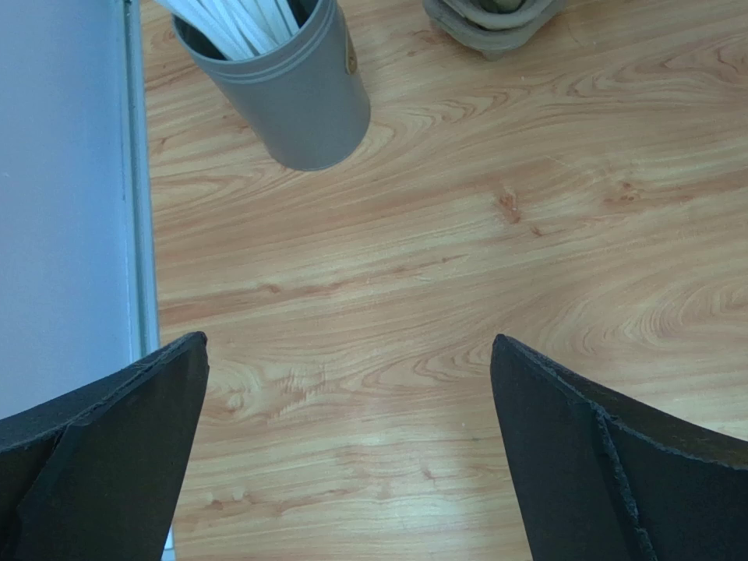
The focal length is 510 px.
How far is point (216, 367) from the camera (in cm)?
44.1
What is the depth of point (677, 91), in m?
0.405
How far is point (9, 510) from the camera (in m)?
0.063
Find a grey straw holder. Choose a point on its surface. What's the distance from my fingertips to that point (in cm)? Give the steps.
Where the fingertips would meet: at (348, 350), depth ≈ 14.9 cm
Grey straw holder: at (293, 88), depth ≈ 34.5 cm
Forward = object depth − fingertip depth = 34.5 − 14.9 = 19.6 cm
Right of the fingertips ≈ -3.8 cm
Down from the fingertips ≈ -15.3 cm
Straight-line distance = √(forward² + right² + down²) = √(19.6² + (-3.8)² + (-15.3)²) = 25.2 cm
